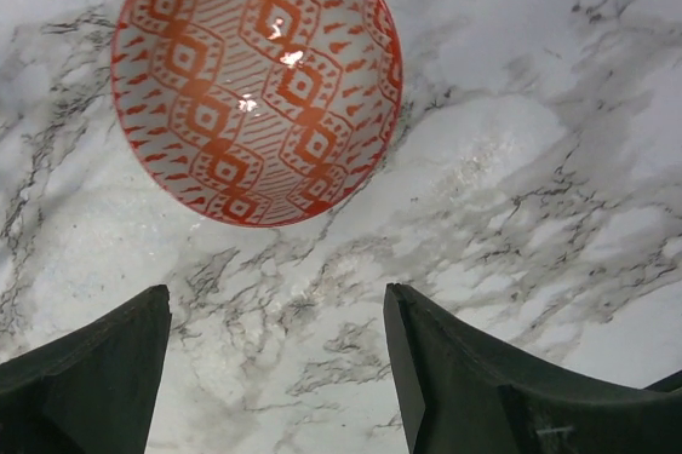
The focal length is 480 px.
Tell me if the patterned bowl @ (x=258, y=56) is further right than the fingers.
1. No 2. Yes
1
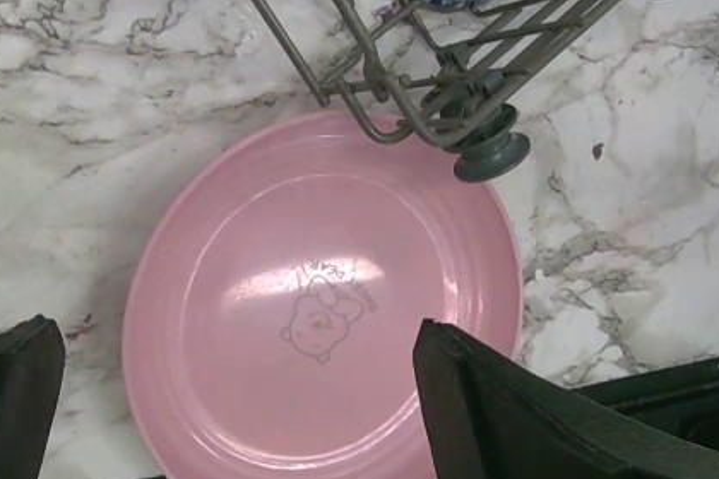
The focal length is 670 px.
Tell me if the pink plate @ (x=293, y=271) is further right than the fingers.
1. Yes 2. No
1
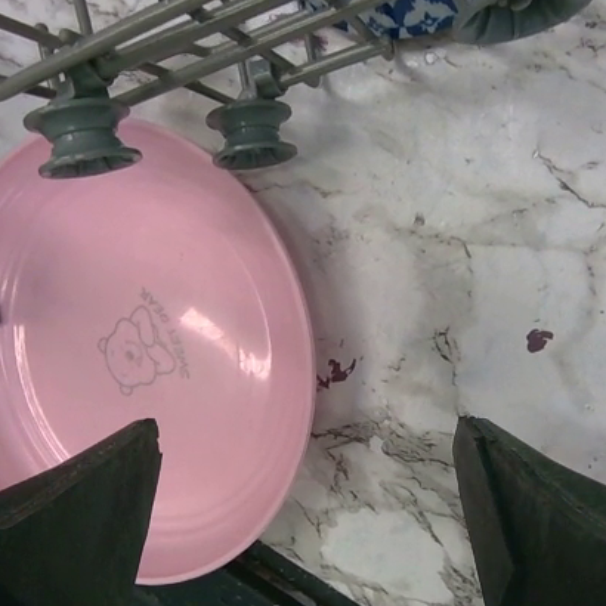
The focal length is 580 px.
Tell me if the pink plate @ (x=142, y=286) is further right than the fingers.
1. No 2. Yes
1
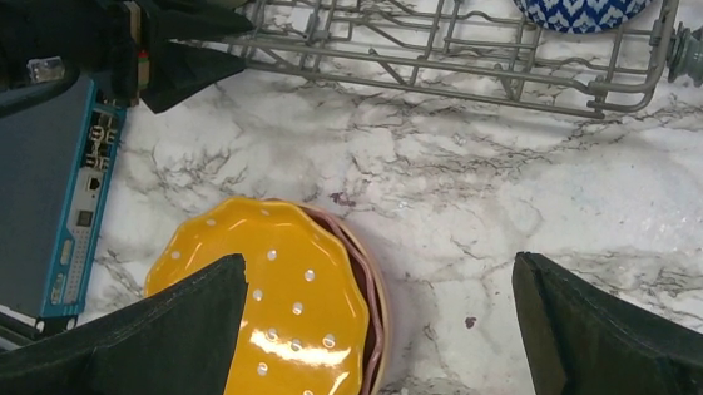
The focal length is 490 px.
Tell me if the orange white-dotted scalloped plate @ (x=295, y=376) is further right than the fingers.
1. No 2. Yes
1
